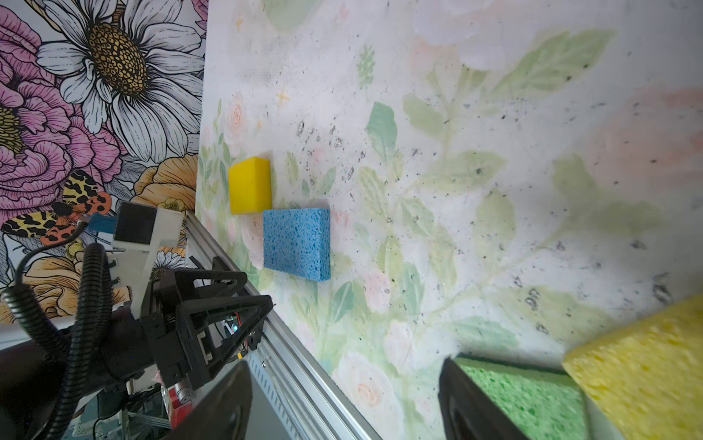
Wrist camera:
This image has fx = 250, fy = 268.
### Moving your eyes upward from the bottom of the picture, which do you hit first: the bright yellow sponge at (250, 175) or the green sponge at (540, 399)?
the green sponge

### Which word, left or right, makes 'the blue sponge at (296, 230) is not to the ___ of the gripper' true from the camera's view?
right

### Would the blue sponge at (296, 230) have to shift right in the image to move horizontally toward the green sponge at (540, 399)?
yes

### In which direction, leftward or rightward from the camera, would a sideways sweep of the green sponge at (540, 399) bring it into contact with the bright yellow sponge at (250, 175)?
leftward

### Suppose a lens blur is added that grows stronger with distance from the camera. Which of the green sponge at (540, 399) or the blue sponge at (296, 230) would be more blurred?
the blue sponge

